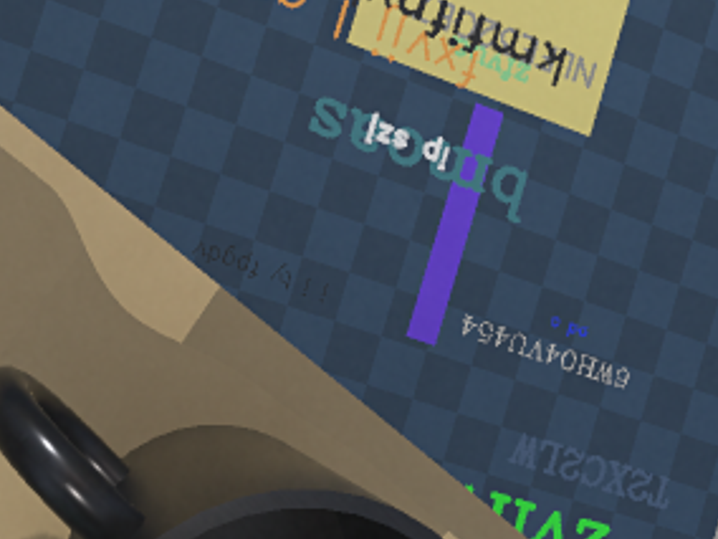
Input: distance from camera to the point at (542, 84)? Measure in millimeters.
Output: About 250 millimeters from the camera.
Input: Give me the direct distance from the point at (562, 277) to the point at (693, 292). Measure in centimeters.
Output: 4.2 centimeters or so.
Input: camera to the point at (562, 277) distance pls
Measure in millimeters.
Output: About 248 millimeters from the camera.
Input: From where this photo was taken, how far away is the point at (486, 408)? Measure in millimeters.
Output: Close to 238 millimeters.
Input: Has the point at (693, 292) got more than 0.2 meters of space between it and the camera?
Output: yes
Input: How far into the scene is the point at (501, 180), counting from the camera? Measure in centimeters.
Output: Around 24.4 centimeters.
